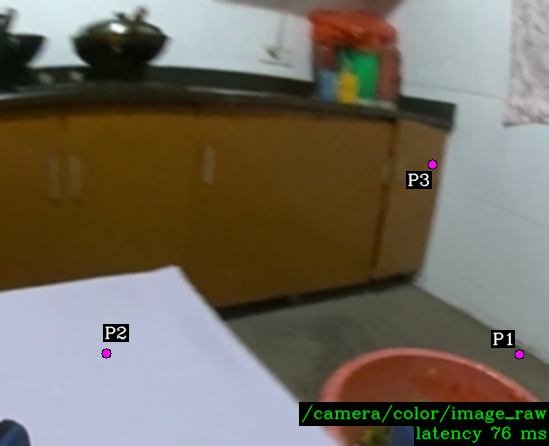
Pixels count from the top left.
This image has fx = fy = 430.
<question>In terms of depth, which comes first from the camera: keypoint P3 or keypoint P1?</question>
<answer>Keypoint P1.</answer>
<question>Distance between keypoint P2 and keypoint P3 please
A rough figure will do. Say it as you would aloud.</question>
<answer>Five feet.</answer>
